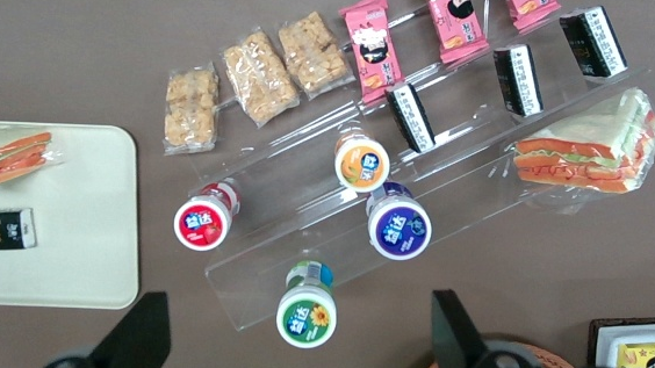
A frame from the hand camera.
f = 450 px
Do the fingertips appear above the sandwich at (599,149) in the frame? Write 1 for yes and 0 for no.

0.

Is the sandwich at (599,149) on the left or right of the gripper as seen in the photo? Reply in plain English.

Compared with the jaws, the sandwich at (599,149) is off to the right.

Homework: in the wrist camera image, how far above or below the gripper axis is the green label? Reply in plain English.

In the eye-in-hand camera, the up/down gap between the gripper's aim and the green label is 141 mm down.

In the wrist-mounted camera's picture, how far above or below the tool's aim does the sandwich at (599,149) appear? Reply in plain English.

Relative to where the jaws point in the wrist view, the sandwich at (599,149) is 18 mm up.

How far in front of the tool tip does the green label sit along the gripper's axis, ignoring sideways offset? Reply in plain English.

In the pointing direction, the distance still to close between the jaws and the green label is 237 mm.

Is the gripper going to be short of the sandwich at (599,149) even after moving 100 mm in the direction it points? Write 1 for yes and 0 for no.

1

